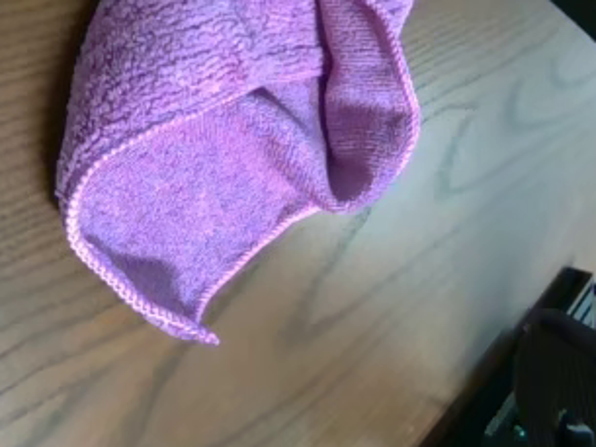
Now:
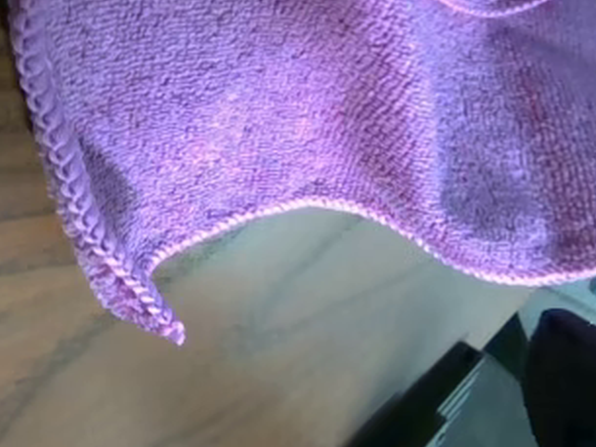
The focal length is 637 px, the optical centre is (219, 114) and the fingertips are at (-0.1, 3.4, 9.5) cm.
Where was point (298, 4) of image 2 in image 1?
[213, 131]
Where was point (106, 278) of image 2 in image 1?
[162, 326]
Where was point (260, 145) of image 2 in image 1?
[238, 208]
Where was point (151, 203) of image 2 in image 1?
[185, 270]
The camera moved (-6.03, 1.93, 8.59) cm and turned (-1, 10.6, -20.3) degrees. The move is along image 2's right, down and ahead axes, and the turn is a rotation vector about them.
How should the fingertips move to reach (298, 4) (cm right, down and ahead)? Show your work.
Same point in image 1: (213, 131)
Lens distortion: small
With the camera's turn undone = (213, 131) rotated by (1, -10.6, 20.3) degrees = (92, 96)
Parallax in x = 92 - 298 = -206 px
Pixels from centre = 92 - 219 = -127 px
Depth = (focal length * move right - pixels from centre * move ahead) / parallax = (637 * (-6.03) - (-127) * 8.59) / (-206) = (-3841.11 - (-1090.93)) / (-206) = -2750.18 / (-206) = 13.4 cm
Right of the camera = (x - centre x) * depth / focal length = (298 - 219) * 13.4 / 637 = 1.7 cm
Down from the camera = (y - centre y) * depth / focal length = (4 - 114) * 13.4 / 637 = -2.3 cm
From the fingertips = (right, down, depth) - fingertips = (1.7, -2.3, 13.4) - (-0.1, 3.4, 9.5) = (1.8, -5.7, 3.9) cm
If I closed now, would that point be between the fingertips? no
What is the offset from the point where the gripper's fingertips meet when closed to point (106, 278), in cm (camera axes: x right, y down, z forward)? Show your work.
Same point in image 1: (162, 326)
Lens distortion: small
With the camera's turn undone = (162, 326) rotated by (1, -10.6, 20.3) degrees = (-29, 268)
Parallax in x = -29 - 106 = -135 px
Pixels from centre = -29 - 219 = -248 px
Depth = (focal length * move right - pixels from centre * move ahead) / parallax = (637 * (-6.03) - (-248) * 8.59) / (-135) = (-3841.11 - (-2130.32)) / (-135) = -1710.79 / (-135) = 12.7 cm
Right of the camera = (x - centre x) * depth / focal length = (106 - 219) * 12.7 / 637 = -2.3 cm
Down from the camera = (y - centre y) * depth / focal length = (278 - 114) * 12.7 / 637 = 3.3 cm
From the fingertips = (right, down, depth) - fingertips = (-2.3, 3.3, 12.7) - (-0.1, 3.4, 9.5) = (-2.2, -0.1, 3.2) cm
If I closed now, would that point be between the fingertips? no
